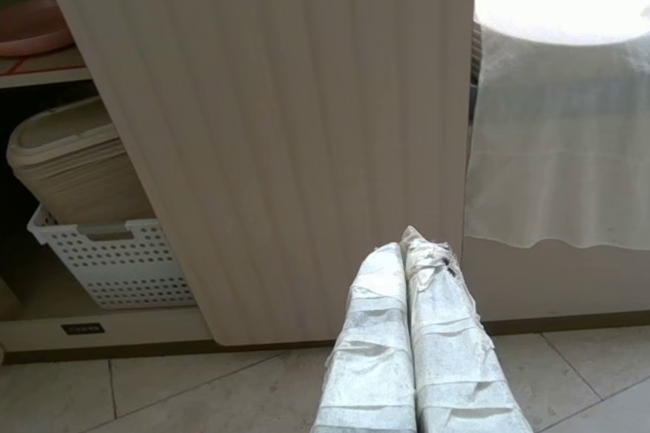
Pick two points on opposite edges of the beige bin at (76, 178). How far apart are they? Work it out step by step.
Real size ≈ 18.3 cm
Edges: (45, 111), (98, 224)
Size in pixels = sqrt((98 - 45)^2 + (224 - 111)^2) = 125 px
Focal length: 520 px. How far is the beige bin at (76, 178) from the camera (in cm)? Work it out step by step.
Distance = focal length * real size / size in pixels = 520 * 18.3 / 125 = 76.1 cm
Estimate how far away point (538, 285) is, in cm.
80.9
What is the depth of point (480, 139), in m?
0.63
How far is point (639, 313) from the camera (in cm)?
86.4
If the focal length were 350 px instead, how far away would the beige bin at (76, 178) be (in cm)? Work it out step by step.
Distance = focal length * real size / size in pixels = 350 * 18.3 / 125 = 51.2 cm
